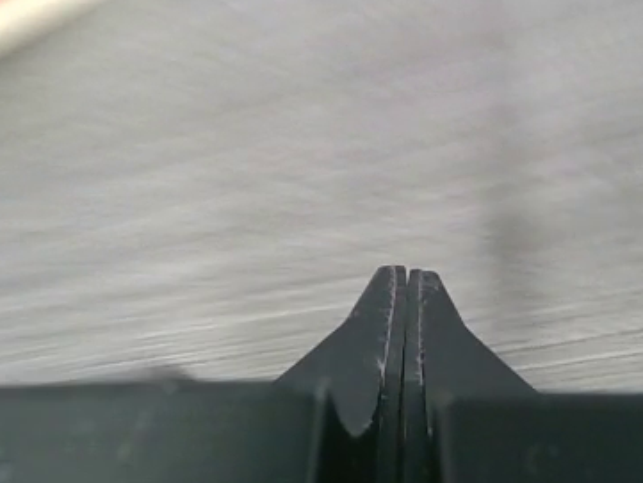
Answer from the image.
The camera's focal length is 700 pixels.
The depth of the spot at pixel (127, 243) is 28.4 centimeters.
Comparing the spot at pixel (408, 257) and the spot at pixel (638, 15), the smaller distance from the camera belongs to the spot at pixel (638, 15).
The Euclidean distance from the spot at pixel (252, 346) to the spot at pixel (40, 318) measures 10.0 centimeters.
Depth-wise, of the spot at pixel (40, 318) and the spot at pixel (544, 132), the nearer is the spot at pixel (544, 132).
The distance of the spot at pixel (408, 257) from the spot at pixel (638, 15) is about 10.6 centimeters.
Relative to the camera, the spot at pixel (252, 346) sits at a depth of 26.1 centimeters.
